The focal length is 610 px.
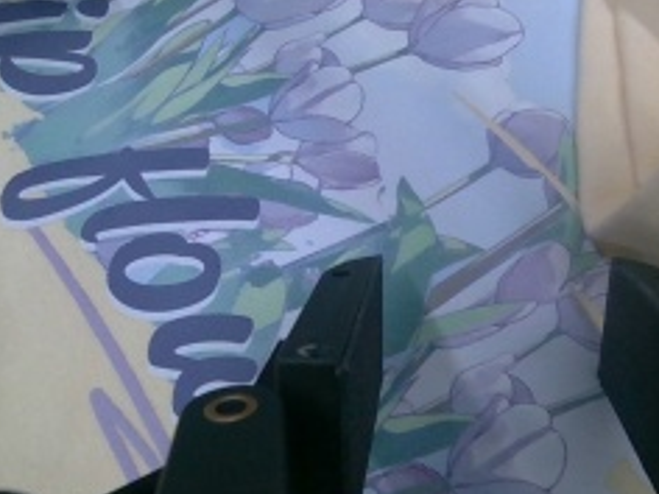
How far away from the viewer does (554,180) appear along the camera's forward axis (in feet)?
0.349

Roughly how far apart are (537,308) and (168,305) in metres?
0.059

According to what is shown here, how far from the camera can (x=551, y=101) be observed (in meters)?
0.115

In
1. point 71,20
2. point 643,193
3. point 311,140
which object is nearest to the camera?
point 643,193

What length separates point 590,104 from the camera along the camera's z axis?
11.3cm

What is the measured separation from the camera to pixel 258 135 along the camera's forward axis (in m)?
0.118

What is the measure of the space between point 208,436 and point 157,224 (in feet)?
0.174

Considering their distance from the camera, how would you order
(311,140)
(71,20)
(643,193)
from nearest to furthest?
(643,193)
(311,140)
(71,20)

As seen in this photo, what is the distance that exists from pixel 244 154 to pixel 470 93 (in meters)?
0.045

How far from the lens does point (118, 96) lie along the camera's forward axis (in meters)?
0.128

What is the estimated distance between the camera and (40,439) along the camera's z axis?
0.333ft

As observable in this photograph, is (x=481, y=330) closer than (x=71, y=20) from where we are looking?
Yes

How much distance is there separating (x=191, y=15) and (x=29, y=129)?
0.129 feet

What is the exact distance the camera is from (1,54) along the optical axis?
0.140m

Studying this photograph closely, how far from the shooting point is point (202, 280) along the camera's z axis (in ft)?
0.340

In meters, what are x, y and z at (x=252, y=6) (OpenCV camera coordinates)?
(-0.016, -0.050, 0.133)

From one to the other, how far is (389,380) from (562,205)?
4.4 centimetres

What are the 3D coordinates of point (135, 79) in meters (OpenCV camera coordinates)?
(-0.038, -0.033, 0.130)

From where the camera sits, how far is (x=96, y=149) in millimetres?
122

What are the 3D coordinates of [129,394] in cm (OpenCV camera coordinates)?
(-3.1, 2.3, 10.1)

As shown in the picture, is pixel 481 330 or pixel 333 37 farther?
pixel 333 37

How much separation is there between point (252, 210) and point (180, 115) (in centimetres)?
2.8

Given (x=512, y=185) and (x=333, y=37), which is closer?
(x=512, y=185)
